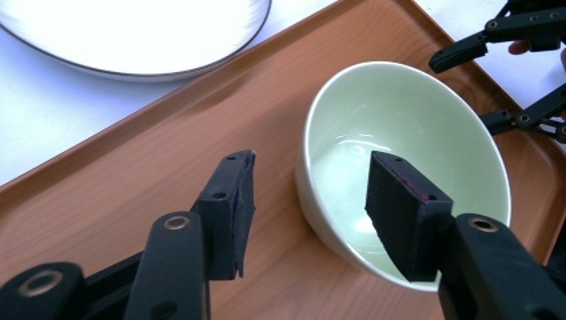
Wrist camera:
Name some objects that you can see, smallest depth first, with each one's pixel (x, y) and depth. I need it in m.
brown wooden tray: [94, 206]; 0.157 m
white plate: [119, 39]; 0.190 m
light green bowl: [399, 110]; 0.194 m

